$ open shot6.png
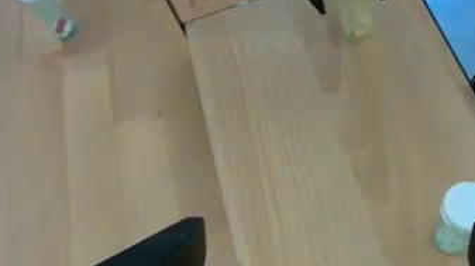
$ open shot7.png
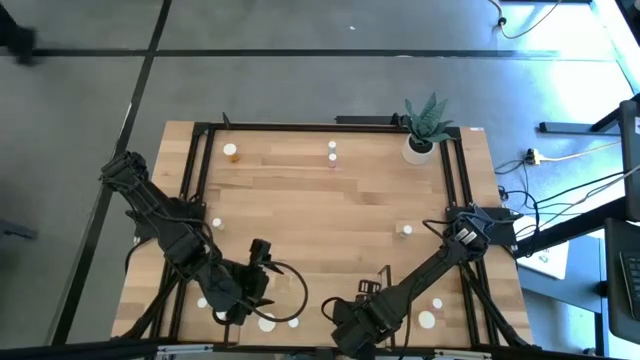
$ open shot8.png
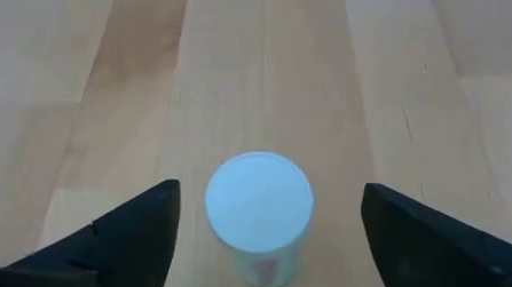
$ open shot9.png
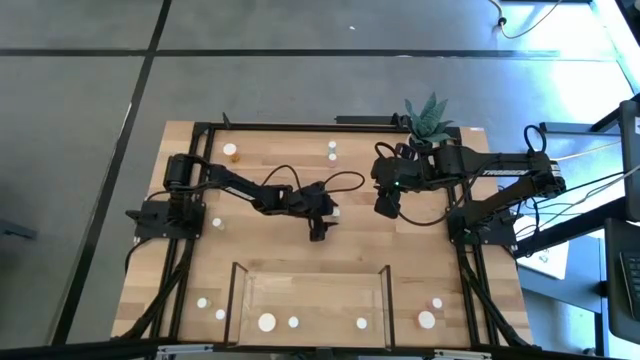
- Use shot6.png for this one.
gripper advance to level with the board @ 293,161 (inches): 8.5
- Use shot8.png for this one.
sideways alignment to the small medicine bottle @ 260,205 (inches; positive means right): -0.2
